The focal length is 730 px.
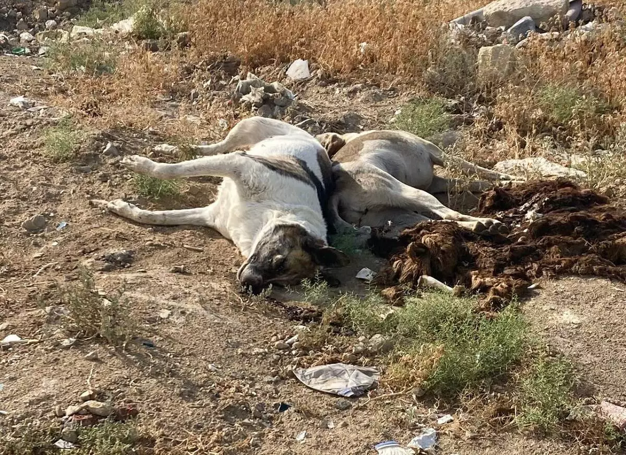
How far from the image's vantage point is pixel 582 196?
5.88 meters

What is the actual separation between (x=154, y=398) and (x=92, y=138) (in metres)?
3.68

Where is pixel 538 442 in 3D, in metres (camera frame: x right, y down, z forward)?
(1.11, 1.05, 3.57)

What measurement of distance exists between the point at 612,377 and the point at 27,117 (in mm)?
5656

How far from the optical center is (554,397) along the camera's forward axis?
368cm

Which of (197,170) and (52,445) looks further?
(197,170)

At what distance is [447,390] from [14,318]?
8.03 feet

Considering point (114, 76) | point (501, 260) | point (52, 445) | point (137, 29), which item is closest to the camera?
point (52, 445)

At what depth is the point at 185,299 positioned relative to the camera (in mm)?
4594

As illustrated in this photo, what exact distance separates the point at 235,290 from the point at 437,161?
111 inches

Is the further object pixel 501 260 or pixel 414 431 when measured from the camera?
pixel 501 260

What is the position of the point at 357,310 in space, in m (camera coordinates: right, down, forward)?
(0.28, 0.53, 4.63)

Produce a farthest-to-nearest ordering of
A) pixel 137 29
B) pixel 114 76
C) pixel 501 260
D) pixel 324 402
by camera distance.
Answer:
pixel 137 29 → pixel 114 76 → pixel 501 260 → pixel 324 402

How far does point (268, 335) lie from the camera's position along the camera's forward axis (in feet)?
14.5

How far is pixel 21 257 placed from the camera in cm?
501

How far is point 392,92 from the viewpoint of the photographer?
8.64 meters

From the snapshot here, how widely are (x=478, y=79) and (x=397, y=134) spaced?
2068 mm

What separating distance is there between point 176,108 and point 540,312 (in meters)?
5.06

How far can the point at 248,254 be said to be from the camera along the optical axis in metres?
5.32

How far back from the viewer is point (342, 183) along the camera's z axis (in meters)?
6.31

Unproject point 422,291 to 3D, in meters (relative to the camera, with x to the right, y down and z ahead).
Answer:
(0.77, 0.45, 5.07)

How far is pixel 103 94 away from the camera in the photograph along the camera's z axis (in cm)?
784

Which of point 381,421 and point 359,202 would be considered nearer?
point 381,421
